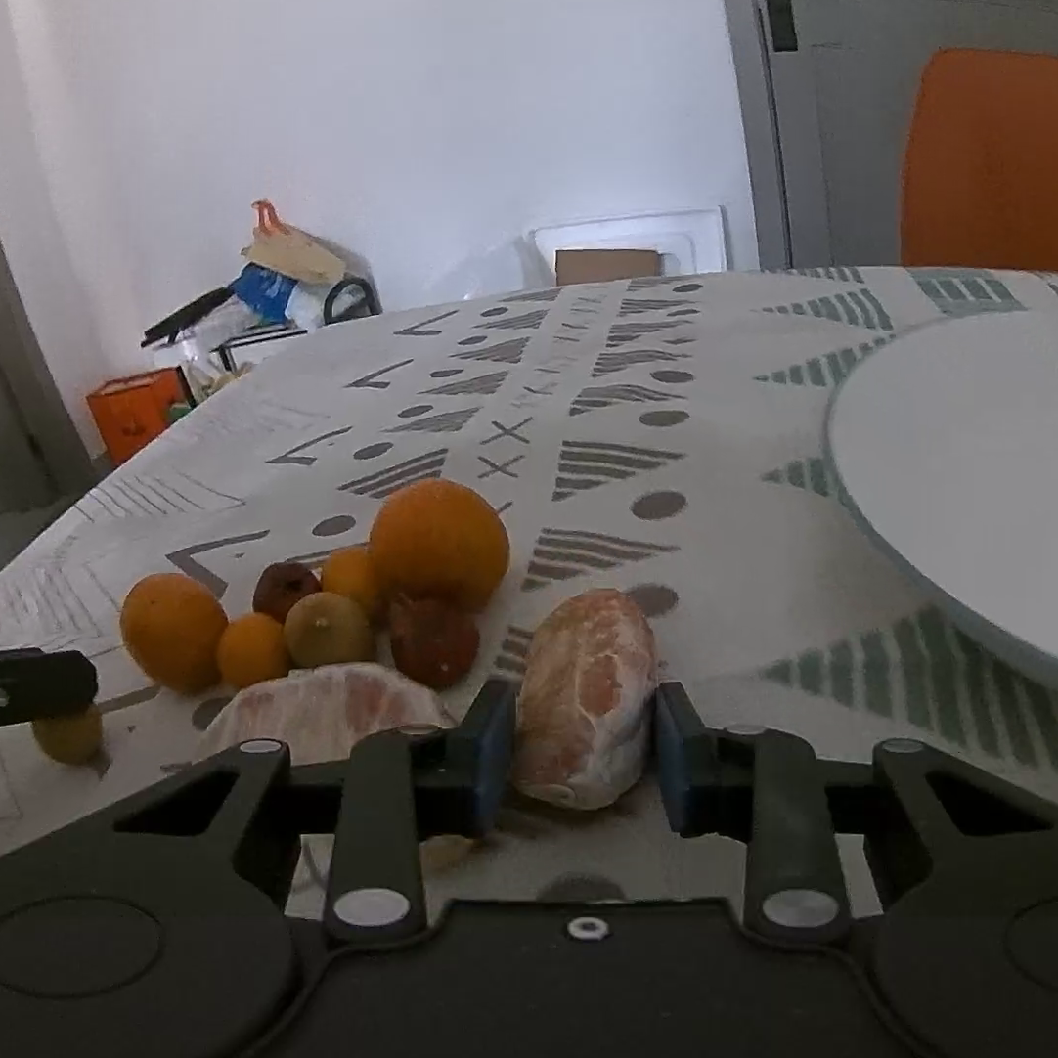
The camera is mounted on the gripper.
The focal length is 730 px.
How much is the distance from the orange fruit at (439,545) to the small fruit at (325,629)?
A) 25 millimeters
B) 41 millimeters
B
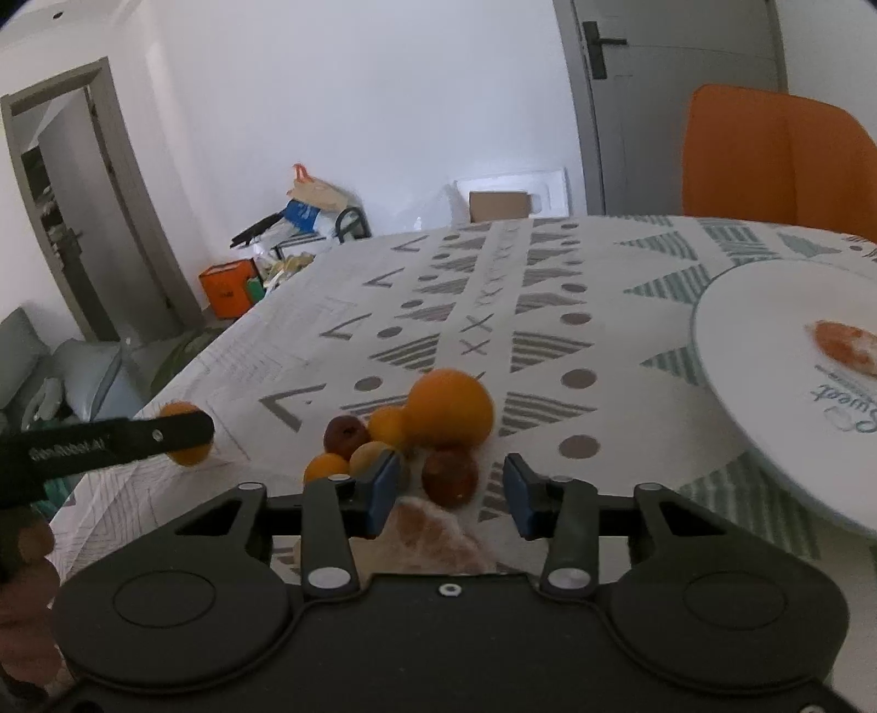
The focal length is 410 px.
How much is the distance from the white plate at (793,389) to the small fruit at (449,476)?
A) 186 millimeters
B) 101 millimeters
A
